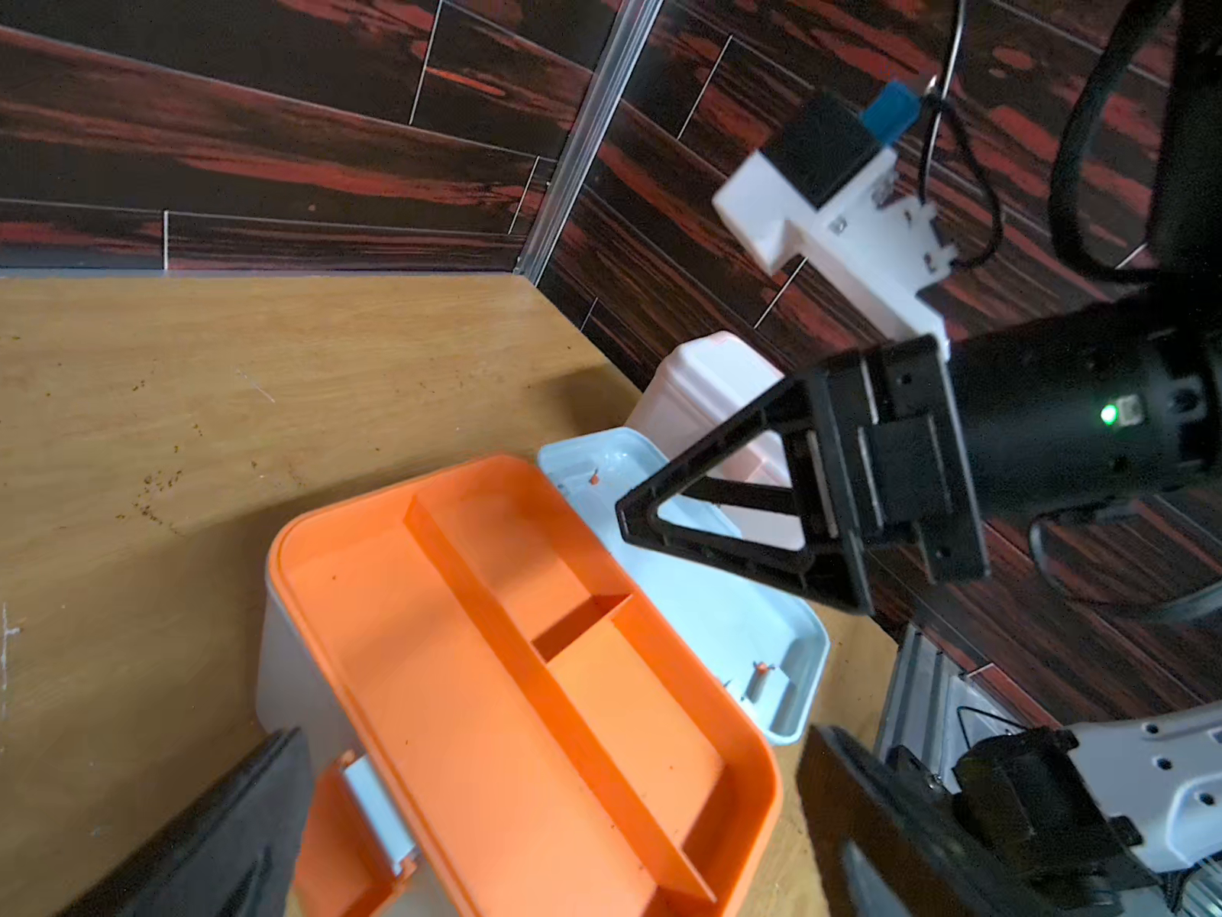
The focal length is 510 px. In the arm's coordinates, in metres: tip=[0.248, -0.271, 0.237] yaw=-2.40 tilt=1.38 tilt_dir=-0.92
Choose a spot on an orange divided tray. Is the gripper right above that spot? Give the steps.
Orange divided tray: pixel (576, 769)
Where the gripper would land: below the picture
Offset right in the picture ≈ 0.071 m
Offset up in the picture ≈ 0.054 m
Picture right, in the arm's axes = (cos(yaw), sin(yaw)) = (cos(-2.40), sin(-2.40)) = (-0.737, -0.675)
Picture up, in the arm's axes = (-sin(yaw), cos(yaw)) = (0.675, -0.737)
Move = offset right × picture right + offset up × picture up = 0.071 × (-0.737, -0.675) + 0.054 × (0.675, -0.737) = (-0.016, -0.088) m
Target = tip + move = (0.248, -0.271) + (-0.016, -0.088) = (0.232, -0.359) m
Distance to move = √((-0.016)² + (-0.088)²) = 0.089 m
Lined up (within 0.02 m)? 0.089 ≥ 0.02, so no
